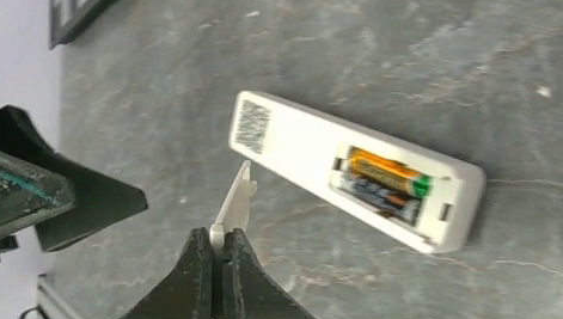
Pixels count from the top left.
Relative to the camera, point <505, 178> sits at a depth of 19.9cm.
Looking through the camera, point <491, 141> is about 20.4cm away.
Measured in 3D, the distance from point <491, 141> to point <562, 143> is 2.5cm.
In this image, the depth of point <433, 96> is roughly 22.5cm.
